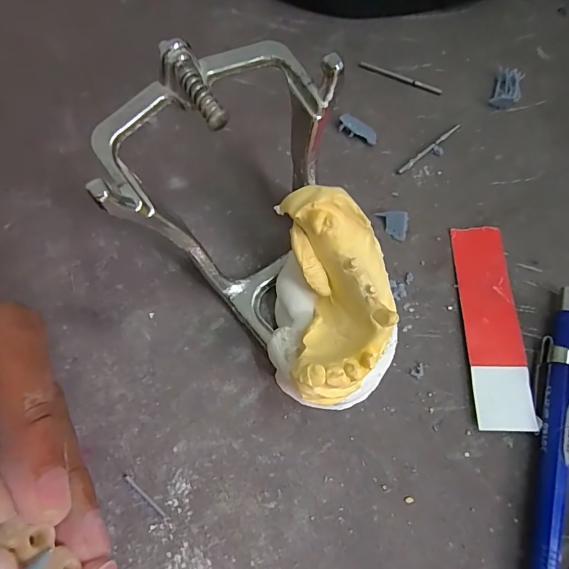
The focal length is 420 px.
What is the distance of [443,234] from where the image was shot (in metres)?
0.183

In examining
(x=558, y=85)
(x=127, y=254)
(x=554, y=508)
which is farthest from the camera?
(x=558, y=85)

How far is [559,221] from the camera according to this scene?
0.187 metres

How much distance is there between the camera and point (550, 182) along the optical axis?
0.635 feet

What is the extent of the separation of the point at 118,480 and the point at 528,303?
173 millimetres

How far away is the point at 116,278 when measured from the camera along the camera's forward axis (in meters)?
0.177

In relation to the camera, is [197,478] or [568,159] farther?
[568,159]

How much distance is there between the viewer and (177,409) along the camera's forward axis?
0.158 metres

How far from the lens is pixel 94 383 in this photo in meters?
0.161

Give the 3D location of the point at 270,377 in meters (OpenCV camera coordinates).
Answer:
(-0.005, 0.036, 0.162)

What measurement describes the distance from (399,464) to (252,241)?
10.5 centimetres

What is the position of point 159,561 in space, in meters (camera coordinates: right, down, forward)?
(-0.042, 0.093, 0.140)

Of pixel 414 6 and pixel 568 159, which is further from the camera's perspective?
pixel 414 6

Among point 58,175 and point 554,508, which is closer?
point 554,508

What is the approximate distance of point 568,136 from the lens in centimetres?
20.3

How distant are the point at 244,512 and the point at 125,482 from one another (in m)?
0.044

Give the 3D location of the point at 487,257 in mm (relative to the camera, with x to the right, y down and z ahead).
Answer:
(87, -11, 179)

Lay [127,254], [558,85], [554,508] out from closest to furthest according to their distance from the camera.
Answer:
[554,508]
[127,254]
[558,85]

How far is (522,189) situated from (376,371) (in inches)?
4.56

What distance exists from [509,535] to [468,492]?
0.018 meters

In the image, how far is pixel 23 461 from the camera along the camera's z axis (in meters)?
0.097

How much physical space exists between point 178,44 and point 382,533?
0.561ft

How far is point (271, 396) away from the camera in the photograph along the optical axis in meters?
0.159
